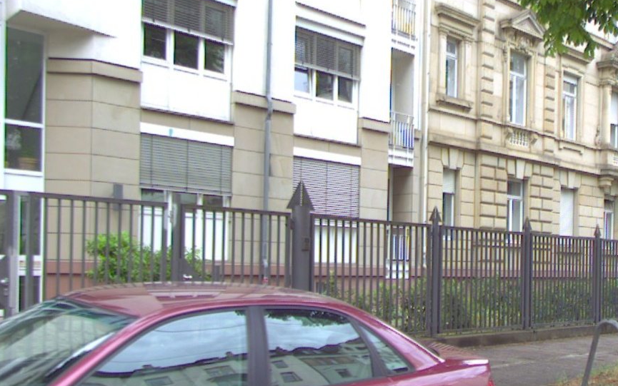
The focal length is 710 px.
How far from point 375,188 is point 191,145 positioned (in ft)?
17.2

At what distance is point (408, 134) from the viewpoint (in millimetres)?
19330

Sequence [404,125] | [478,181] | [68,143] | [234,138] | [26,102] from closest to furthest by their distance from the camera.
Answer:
[68,143] < [234,138] < [26,102] < [404,125] < [478,181]

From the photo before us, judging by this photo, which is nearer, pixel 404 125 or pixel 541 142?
pixel 404 125

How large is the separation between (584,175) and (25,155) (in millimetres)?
18546

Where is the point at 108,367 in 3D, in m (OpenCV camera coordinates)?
(-1.16, 0.99, 4.18)

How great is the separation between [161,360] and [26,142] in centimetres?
1413

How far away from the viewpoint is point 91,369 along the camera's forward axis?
4208mm

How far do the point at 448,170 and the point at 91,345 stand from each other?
18341 mm

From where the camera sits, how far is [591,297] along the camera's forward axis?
1459 cm

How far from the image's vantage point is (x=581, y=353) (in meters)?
10.5

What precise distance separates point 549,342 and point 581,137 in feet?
47.7

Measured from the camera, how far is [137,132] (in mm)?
14553

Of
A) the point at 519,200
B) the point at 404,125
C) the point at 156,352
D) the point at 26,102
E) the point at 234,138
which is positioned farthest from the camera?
the point at 519,200

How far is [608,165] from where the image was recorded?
2504 cm

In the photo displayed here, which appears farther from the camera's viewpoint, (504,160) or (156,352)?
(504,160)

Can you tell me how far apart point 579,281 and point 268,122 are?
299 inches

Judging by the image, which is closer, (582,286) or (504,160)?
(582,286)

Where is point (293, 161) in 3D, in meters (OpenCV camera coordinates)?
(-0.33, -0.70, 16.91)

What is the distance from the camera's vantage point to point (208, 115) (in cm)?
1571

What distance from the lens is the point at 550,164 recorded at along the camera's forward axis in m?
23.1

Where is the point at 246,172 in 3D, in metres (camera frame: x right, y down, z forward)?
(-1.34, -0.43, 16.02)

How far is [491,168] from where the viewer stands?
21085 mm
